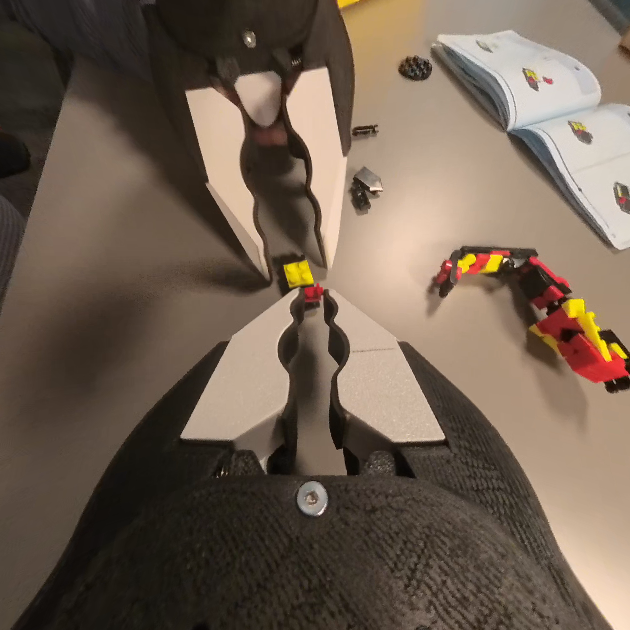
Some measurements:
| distance from camera to the spot at (573,505) | 14 cm |
| the spot at (486,280) depth from viewpoint | 18 cm |
| Euclidean the spot at (486,280)–the spot at (327,229) | 12 cm |
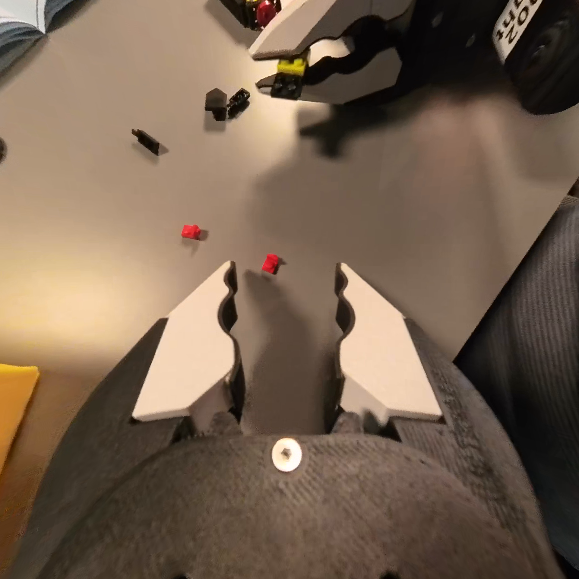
| distance from camera to the spot at (210,168) | 18 cm |
| the spot at (569,514) depth from viewpoint | 18 cm |
| Euclidean the spot at (234,149)–the spot at (554,100) | 19 cm |
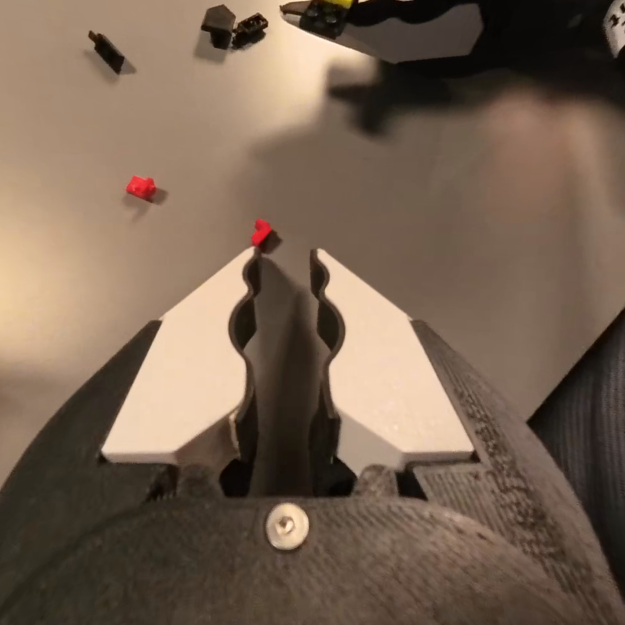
| distance from camera to the spot at (526,93) | 22 cm |
| the spot at (348,338) depth from viewpoint | 9 cm |
| Euclidean the spot at (348,338)–the spot at (316,448) | 7 cm |
